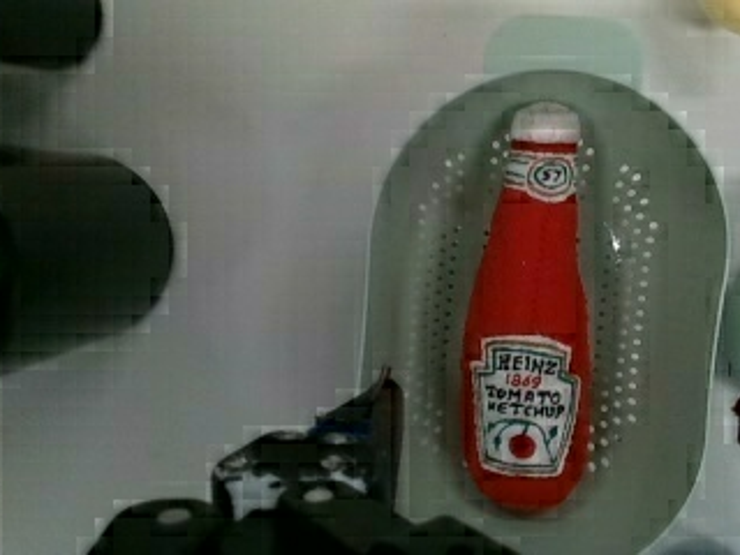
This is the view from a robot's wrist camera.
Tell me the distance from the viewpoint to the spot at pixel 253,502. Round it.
Its depth is about 0.11 m.

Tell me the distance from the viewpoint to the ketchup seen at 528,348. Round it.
Its depth is about 0.25 m.

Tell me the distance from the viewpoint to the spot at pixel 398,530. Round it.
Its depth is about 0.09 m.

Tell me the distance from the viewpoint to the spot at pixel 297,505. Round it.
Its depth is about 0.10 m.

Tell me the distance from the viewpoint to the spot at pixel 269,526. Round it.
Its depth is about 0.10 m.

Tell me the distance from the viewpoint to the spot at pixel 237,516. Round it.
Its depth is about 0.10 m.

